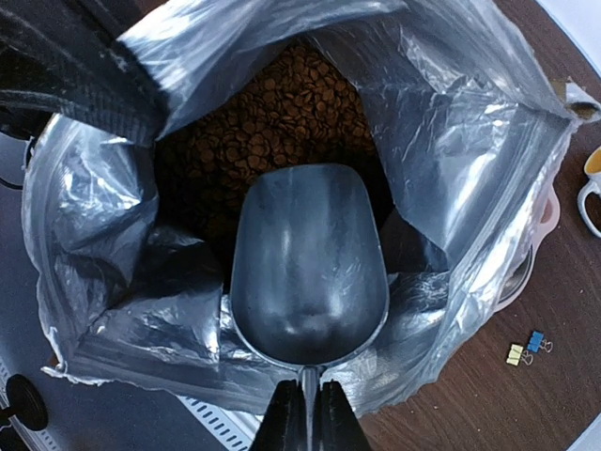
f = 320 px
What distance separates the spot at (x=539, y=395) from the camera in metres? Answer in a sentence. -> The range from the camera to the spot at (x=539, y=395) is 0.329 meters.
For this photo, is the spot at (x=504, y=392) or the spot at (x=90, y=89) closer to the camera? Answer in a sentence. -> The spot at (x=504, y=392) and the spot at (x=90, y=89) differ in depth, and the closer of them is the spot at (x=90, y=89).
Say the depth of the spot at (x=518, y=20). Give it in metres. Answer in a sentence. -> In this image, the depth of the spot at (x=518, y=20) is roughly 0.358 meters.
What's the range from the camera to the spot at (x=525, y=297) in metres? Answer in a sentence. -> Relative to the camera, the spot at (x=525, y=297) sits at a depth of 0.339 meters.
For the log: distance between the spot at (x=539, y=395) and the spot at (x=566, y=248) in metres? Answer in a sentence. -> Going straight from the spot at (x=539, y=395) to the spot at (x=566, y=248) covers 0.216 meters.
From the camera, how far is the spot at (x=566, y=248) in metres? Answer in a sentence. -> Measured from the camera, the spot at (x=566, y=248) is 0.338 meters away.
